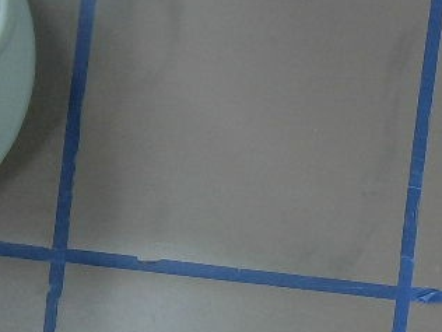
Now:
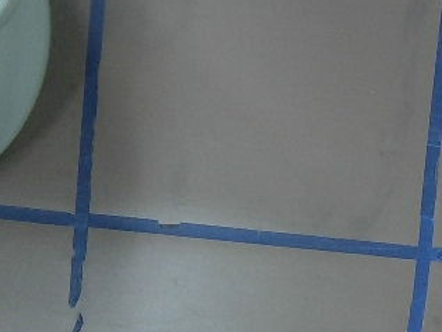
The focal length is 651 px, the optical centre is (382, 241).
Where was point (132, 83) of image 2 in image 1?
[115, 119]
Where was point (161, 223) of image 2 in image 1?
[140, 259]
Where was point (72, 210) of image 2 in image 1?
[49, 245]
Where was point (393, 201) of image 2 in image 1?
[374, 241]
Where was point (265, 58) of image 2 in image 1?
[249, 98]
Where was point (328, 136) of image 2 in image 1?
[310, 176]
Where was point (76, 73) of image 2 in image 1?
[59, 108]
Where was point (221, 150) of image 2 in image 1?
[204, 188]
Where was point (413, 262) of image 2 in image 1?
[392, 302]
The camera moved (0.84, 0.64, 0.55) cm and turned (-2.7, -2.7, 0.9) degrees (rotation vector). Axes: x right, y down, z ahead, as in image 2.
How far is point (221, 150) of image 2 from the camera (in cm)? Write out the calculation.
Match in image 1: (204, 188)
Lens distortion: small
Corrected for the turn = (204, 188) rotated by (2.7, 2.7, -0.9) degrees = (235, 160)
Disparity in x = 235 − 221 = 14 px
Pixels from centre = 235 − 382 = -147 px
Depth = (focal length × move right − pixels from centre × move ahead) / disparity = (651 × 0.84 − (-147) × 0.55) / 14 = (546.84 − (-80.85)) / 14 = 627.69 / 14 = 44.8 cm
